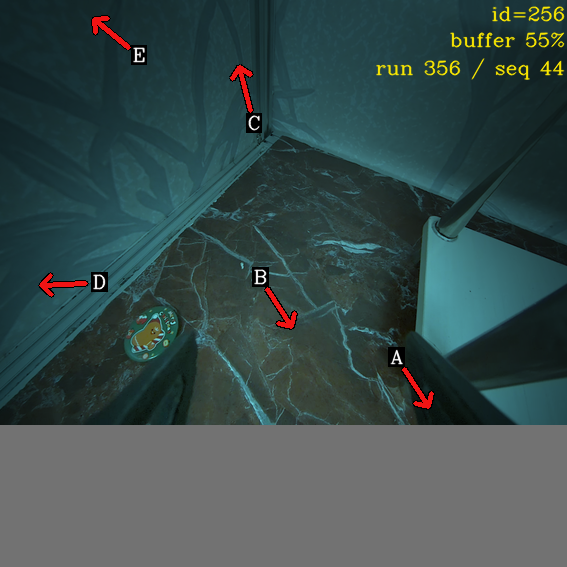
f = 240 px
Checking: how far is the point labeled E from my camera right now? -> The distance between the lens and the point labeled E is 9.7 in.
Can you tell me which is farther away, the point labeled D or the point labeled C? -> Measured from the camera, the farther of the point labeled D and the point labeled C is the point labeled C.
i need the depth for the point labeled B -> The depth of the point labeled B is 10.6 in.
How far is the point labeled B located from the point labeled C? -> Going straight from the point labeled B to the point labeled C covers 16.3 in.
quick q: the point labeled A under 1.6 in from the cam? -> no
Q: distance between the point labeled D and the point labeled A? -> The direct distance between the point labeled D and the point labeled A works out to 15.4 in.
